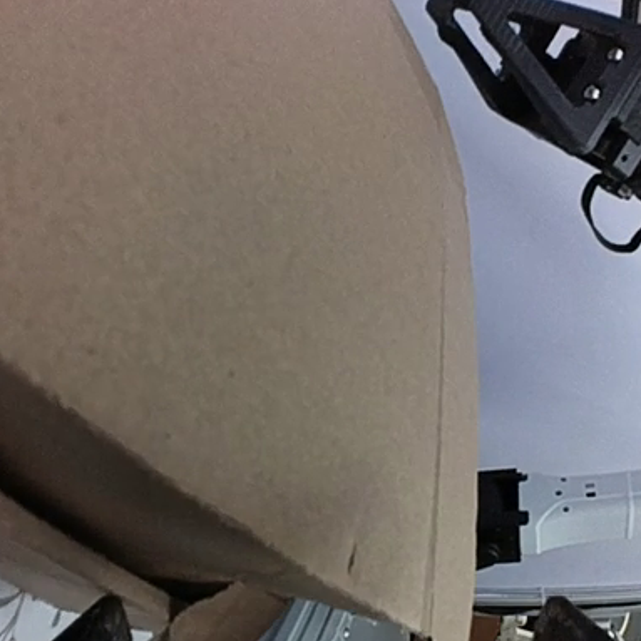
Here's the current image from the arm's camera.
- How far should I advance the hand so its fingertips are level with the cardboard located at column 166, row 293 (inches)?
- It's 0.4 in.
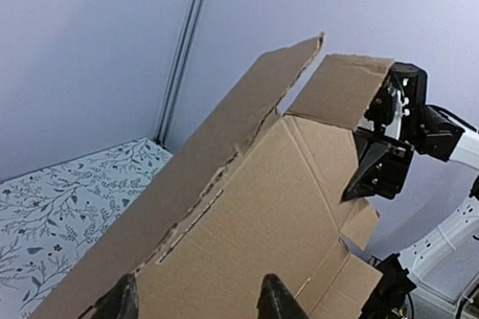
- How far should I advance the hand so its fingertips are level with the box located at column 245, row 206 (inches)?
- It's 4.5 in.
